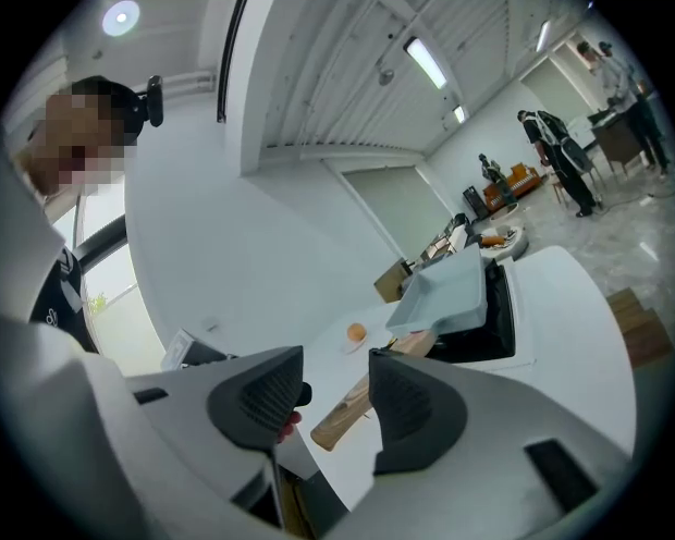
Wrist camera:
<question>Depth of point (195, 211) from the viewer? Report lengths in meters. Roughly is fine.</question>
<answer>1.10 meters</answer>
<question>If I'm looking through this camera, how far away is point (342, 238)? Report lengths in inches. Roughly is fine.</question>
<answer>67 inches</answer>
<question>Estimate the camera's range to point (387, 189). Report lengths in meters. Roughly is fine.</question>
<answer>3.03 meters</answer>
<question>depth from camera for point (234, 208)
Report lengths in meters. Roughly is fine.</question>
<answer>1.28 meters</answer>
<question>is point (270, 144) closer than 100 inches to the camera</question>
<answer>yep</answer>
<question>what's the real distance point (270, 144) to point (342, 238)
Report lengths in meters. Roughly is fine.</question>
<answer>1.42 meters</answer>
